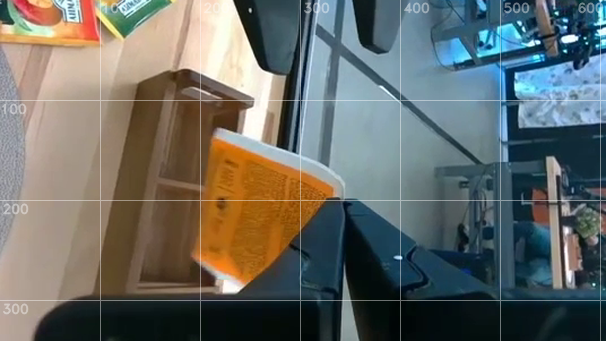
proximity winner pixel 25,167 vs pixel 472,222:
pixel 25,167
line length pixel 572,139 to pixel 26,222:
4.57 meters
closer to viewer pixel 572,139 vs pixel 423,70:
pixel 423,70
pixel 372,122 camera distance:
2.25 meters
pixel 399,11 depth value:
0.09 meters
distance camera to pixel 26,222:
0.25 meters
